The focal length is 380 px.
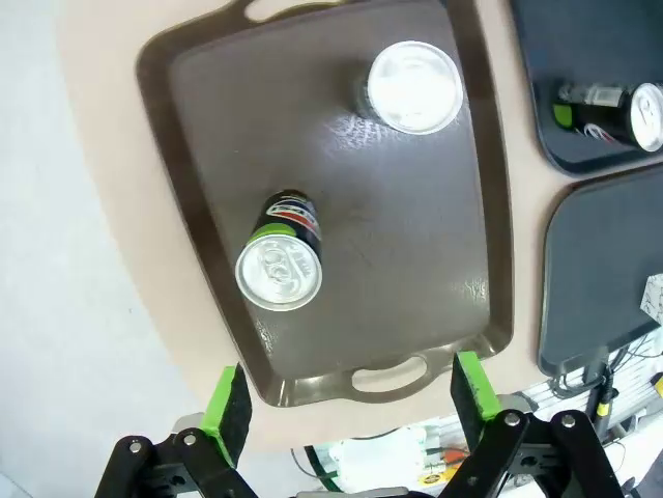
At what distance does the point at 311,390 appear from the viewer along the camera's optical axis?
0.405 meters

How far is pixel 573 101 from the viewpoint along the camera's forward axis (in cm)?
26.7

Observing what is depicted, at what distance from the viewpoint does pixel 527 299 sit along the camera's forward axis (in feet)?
1.280

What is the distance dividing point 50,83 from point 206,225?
4.083 ft

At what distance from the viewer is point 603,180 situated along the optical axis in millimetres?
336

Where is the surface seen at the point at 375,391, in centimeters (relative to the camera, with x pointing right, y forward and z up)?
(5.1, 41.1, -15.8)

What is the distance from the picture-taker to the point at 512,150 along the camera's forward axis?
321 mm

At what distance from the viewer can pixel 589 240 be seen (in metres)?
0.364

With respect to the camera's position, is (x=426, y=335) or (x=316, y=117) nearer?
(x=316, y=117)

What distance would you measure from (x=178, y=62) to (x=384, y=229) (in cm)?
23.8

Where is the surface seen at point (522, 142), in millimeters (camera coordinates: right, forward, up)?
(184, 318, 107)

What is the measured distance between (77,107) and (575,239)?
53.5cm

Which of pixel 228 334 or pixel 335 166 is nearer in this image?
pixel 335 166

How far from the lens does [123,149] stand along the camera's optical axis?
0.979 feet

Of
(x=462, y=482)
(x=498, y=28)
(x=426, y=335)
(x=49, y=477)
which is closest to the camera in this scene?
(x=462, y=482)

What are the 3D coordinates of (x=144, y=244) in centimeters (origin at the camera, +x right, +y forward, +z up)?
(-18.3, 33.7, 1.0)

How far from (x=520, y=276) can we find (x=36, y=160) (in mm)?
1531

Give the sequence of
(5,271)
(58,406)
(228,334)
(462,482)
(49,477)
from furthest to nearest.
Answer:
1. (49,477)
2. (58,406)
3. (5,271)
4. (228,334)
5. (462,482)

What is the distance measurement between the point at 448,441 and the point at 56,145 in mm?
1510

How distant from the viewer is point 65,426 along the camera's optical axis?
1.600m

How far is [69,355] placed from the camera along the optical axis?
140.0cm

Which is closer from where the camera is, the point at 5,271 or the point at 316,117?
the point at 316,117

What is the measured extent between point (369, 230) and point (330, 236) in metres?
0.036
